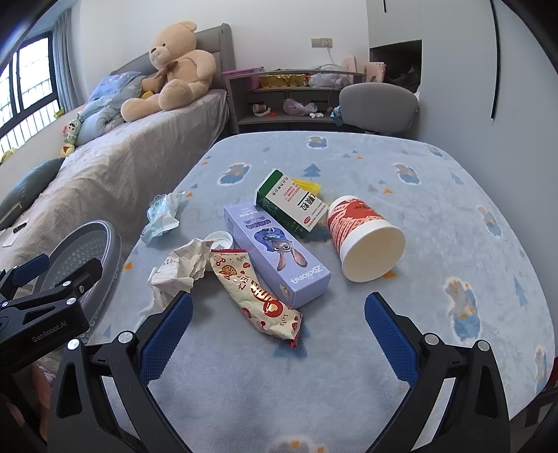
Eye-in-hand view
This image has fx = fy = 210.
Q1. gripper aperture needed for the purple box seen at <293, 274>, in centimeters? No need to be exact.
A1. 5 centimeters

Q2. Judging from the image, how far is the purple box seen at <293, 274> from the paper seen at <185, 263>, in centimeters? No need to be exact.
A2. 11 centimeters

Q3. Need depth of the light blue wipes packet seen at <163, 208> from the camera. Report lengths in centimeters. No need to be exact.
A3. 28 centimeters

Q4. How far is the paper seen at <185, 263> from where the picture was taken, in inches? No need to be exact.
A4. 8 inches

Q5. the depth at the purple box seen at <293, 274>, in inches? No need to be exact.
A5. 7 inches

